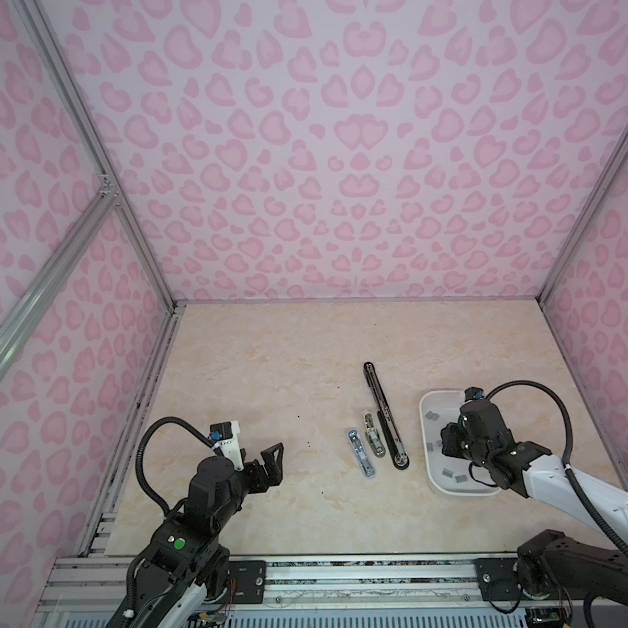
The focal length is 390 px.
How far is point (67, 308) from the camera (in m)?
0.827
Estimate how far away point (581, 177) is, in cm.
96.1
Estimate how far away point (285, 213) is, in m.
1.040
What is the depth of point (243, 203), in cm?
101.8
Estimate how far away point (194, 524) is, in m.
0.613
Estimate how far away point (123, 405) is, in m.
1.037
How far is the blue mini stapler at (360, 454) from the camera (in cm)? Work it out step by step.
Endpoints: (350, 429), (370, 478)
True size ≈ 11.7 cm
Size in the image = √((370 − 350)² + (478 − 429)²) = 53 px
Depth = focal length × true size ÷ size in the image = 390 × 11.7 ÷ 53 = 86.1 cm
